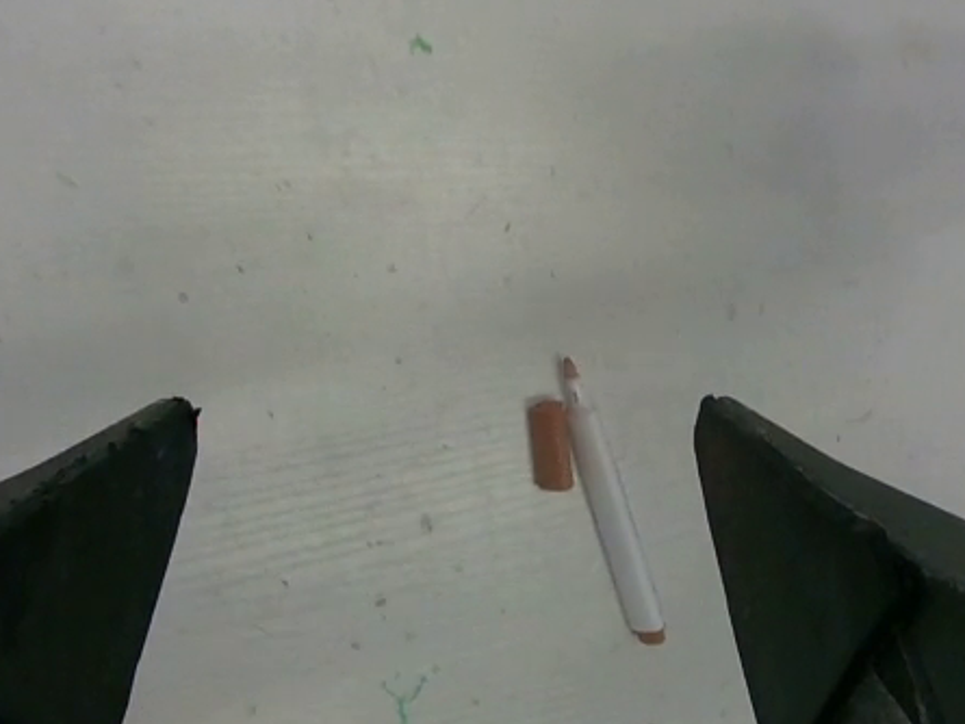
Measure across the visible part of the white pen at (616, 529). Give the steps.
Physical size ≈ 11.1 cm
Edges: (562, 364), (653, 642)
Size in pixels = √((653 − 562)² + (642 − 364)²) = 293 px
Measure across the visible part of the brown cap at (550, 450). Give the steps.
Physical size ≈ 3.2 cm
Edges: (546, 399), (554, 490)
Size in pixels = √((554 − 546)² + (490 − 399)²) = 91 px
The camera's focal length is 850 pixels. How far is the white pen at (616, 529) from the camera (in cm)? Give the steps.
Distance from the camera = focal length × physical size ÷ size in pixels = 850 × 11.1 ÷ 293 = 32.2 cm
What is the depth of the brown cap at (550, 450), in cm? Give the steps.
Distance from the camera = focal length × physical size ÷ size in pixels = 850 × 3.2 ÷ 91 = 29.9 cm
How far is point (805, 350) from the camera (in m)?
0.35
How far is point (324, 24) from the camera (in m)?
0.28
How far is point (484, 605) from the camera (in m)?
0.29
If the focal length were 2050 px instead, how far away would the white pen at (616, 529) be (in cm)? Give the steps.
Distance from the camera = focal length × physical size ÷ size in pixels = 2050 × 11.1 ÷ 293 = 77.7 cm
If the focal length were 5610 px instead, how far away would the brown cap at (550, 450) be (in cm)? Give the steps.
Distance from the camera = focal length × physical size ÷ size in pixels = 5610 × 3.2 ÷ 91 = 197.3 cm
